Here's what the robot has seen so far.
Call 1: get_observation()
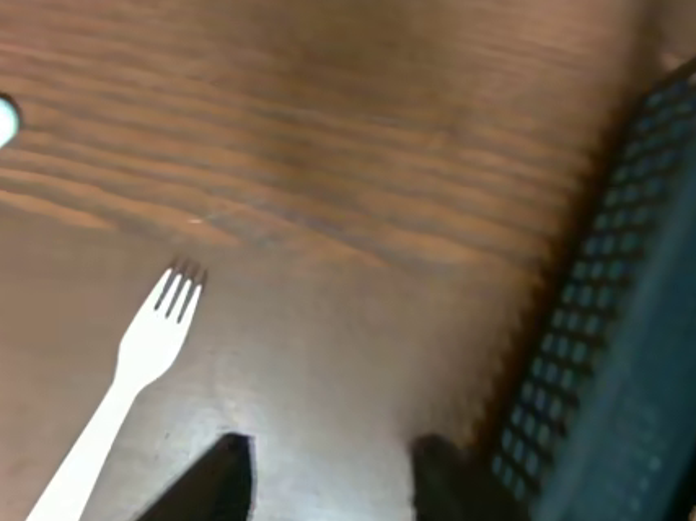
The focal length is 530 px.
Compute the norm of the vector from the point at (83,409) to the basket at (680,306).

30.1 cm

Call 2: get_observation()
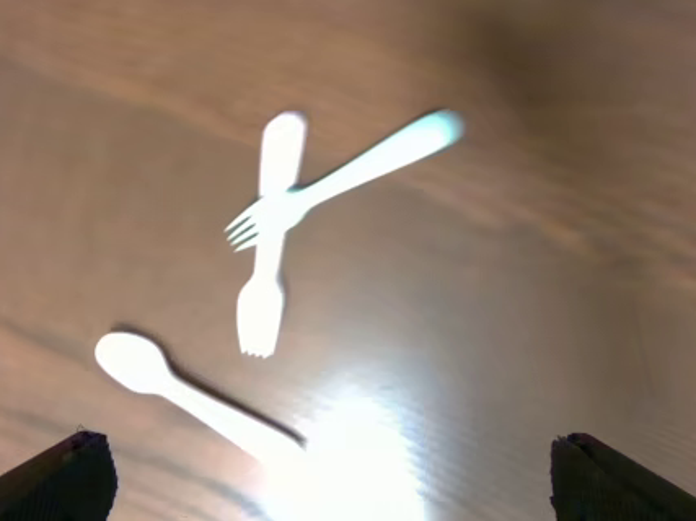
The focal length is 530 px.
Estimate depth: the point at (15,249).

37.8 cm

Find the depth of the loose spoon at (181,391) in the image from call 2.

35.8 cm

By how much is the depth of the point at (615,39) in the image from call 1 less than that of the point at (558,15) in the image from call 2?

4.6 cm

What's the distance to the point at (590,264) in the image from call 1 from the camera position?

25.3 cm

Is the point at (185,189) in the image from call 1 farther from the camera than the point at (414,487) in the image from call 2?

Nope

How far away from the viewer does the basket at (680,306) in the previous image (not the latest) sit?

27.3 cm

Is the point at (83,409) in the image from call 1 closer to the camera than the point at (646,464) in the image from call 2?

Yep

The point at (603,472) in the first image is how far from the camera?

27.0 cm

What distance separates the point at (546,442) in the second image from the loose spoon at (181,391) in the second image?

24.0 cm

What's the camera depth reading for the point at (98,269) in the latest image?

36.9 cm

